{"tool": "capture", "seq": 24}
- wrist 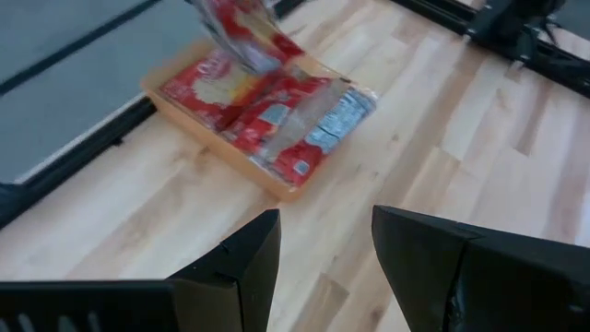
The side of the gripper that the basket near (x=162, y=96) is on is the left.
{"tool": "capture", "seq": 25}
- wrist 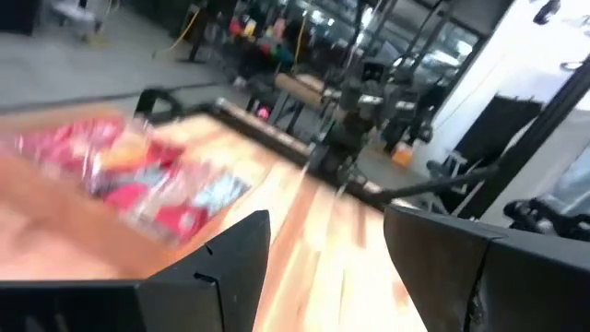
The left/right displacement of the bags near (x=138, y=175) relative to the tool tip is 19.8 centimetres to the left.
